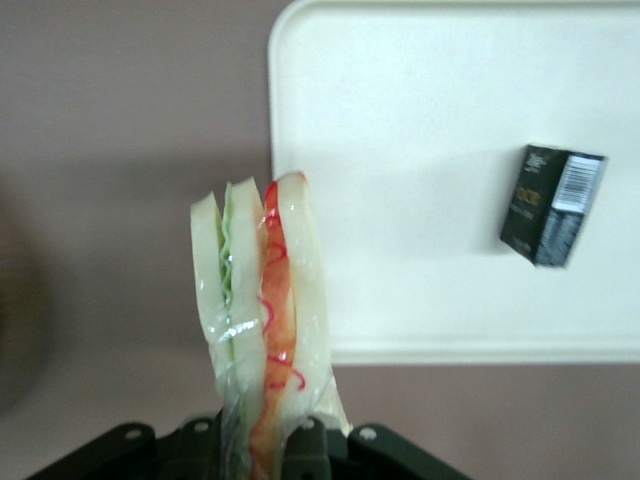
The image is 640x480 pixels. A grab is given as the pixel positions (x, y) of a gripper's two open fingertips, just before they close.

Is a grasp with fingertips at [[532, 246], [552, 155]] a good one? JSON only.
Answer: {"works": false, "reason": "too_narrow"}

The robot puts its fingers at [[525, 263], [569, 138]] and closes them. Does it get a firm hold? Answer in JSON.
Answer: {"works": true}

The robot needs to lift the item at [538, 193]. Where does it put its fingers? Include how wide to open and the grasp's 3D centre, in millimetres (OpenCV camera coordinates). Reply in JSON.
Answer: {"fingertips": [[489, 206], [596, 199]], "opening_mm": 74, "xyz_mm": [153, -29, 268]}

